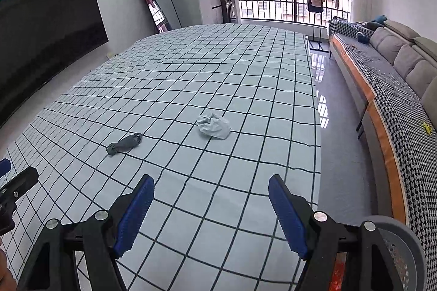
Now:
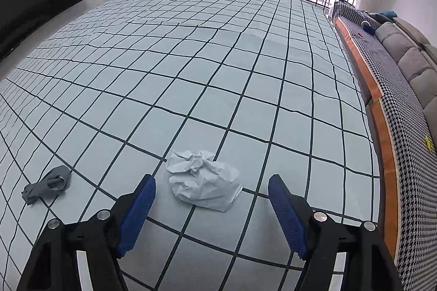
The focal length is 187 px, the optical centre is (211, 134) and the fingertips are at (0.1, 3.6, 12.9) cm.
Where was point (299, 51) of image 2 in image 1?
[272, 69]
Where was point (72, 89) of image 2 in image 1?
[131, 102]
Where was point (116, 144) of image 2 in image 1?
[169, 121]
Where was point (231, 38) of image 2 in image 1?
[228, 68]
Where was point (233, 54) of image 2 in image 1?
[229, 77]
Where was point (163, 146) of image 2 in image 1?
[194, 118]
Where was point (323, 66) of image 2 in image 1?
[287, 75]
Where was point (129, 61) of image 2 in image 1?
[167, 86]
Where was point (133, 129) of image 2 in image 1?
[177, 115]
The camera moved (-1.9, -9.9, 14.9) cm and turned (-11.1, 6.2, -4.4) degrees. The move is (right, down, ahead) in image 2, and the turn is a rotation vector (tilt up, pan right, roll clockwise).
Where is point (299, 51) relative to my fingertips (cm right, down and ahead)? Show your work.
Match in image 1: (272, 69)
Lens distortion: too large to triangulate
Estimated depth ≈ 25.1 cm
Right of the camera ≈ 14.0 cm
Down from the camera ≈ -13.2 cm
From the fingertips = (right, down, depth) − fingertips = (14.0, -13.2, 25.1) − (0.1, 3.6, 12.9) = (13.9, -16.8, 12.2) cm
If I closed now, would that point be between the fingertips? no
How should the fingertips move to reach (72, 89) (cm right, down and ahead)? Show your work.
Match in image 1: (131, 102)
Lens distortion: too large to triangulate
Estimated depth ≈ 20.1 cm
Right of the camera ≈ -19.3 cm
Down from the camera ≈ -6.2 cm
From the fingertips = (right, down, depth) − fingertips = (-19.3, -6.2, 20.1) − (0.1, 3.6, 12.9) = (-19.4, -9.8, 7.2) cm
If I closed now, would that point be between the fingertips? no
